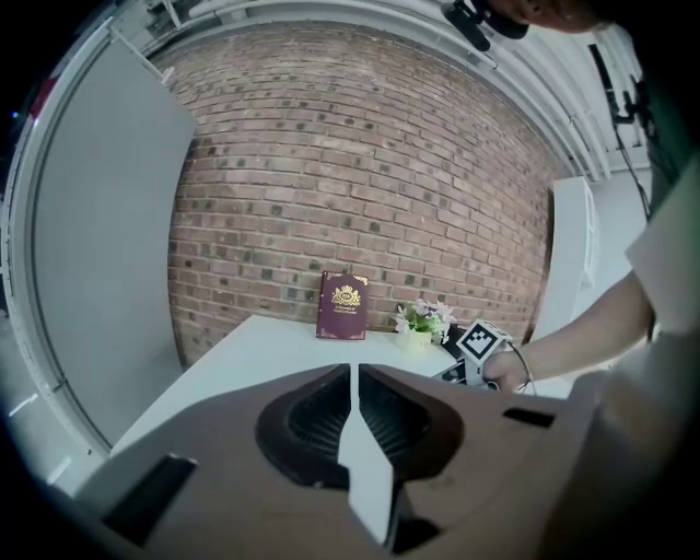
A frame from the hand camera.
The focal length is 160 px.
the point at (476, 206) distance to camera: 25.0in
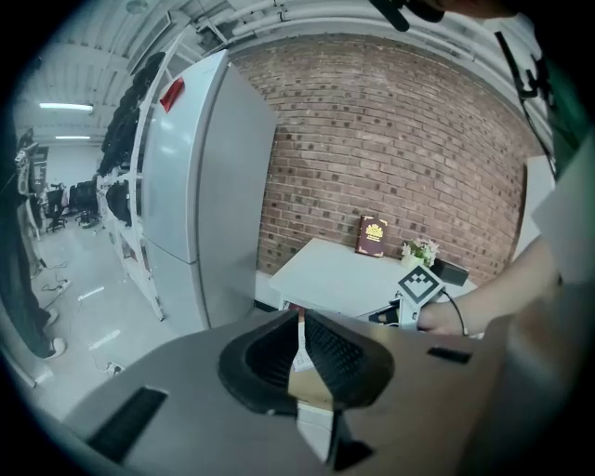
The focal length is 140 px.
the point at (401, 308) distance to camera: 7.0in
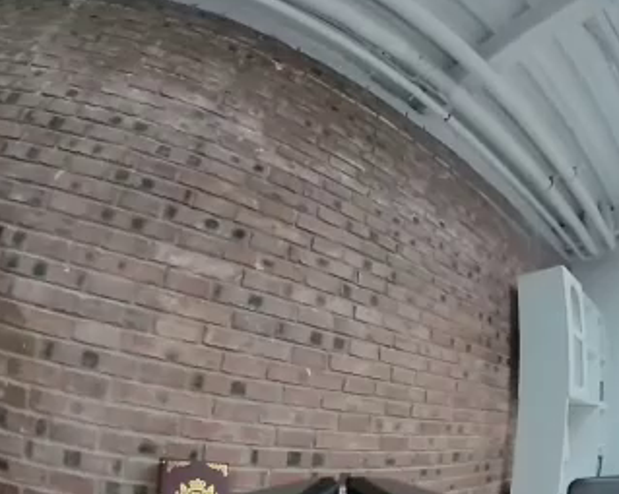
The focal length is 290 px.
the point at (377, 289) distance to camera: 39.0in
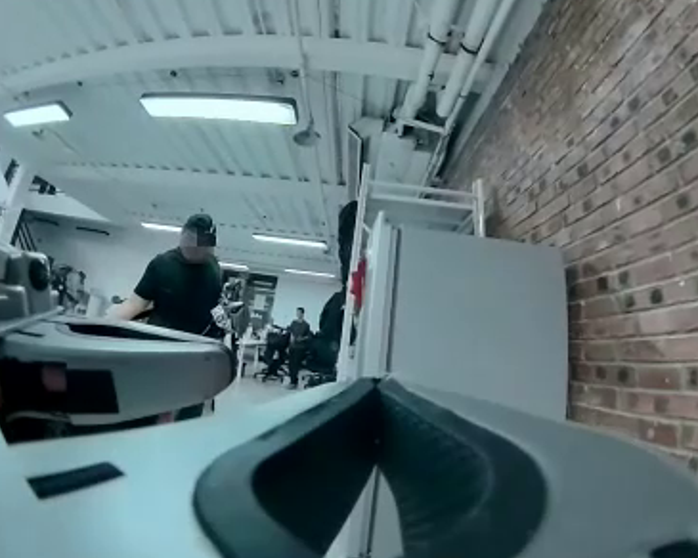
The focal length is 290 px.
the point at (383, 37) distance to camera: 56.1in
